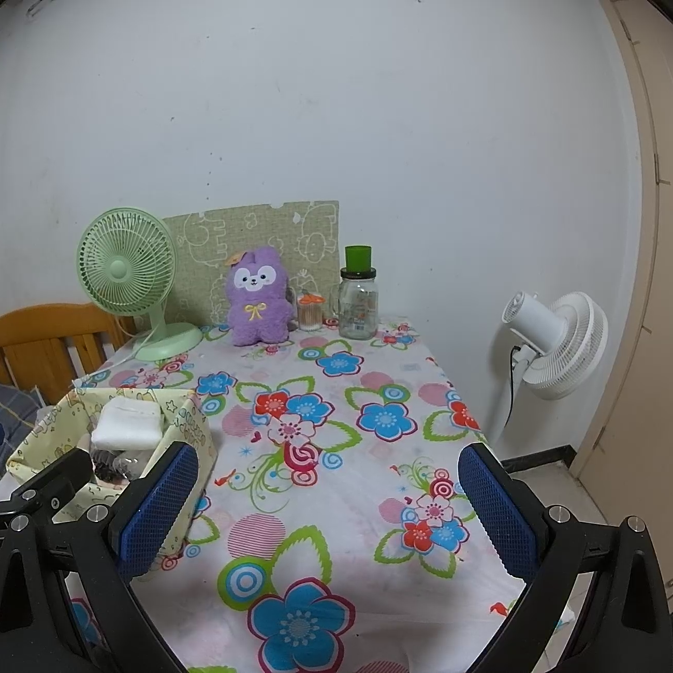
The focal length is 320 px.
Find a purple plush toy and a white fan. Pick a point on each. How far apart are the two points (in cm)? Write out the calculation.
Purple plush toy: at (256, 281), depth ~ 64.9 cm
White fan: at (567, 335), depth ~ 59.9 cm
Difference across the image ~ 72.5 cm
Depth difference = 64.9 - 59.9 = 5.0 cm
Distance = sqrt(difference across the image**2 + depth difference**2) = sqrt(72.5**2 + 5.0**2) = 72.7 cm
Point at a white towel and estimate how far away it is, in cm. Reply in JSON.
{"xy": [129, 424], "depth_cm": 25.6}
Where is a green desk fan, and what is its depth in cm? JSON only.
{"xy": [127, 255], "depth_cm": 47.8}
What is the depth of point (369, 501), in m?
0.304
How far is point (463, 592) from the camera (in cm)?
19.8
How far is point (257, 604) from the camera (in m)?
0.201
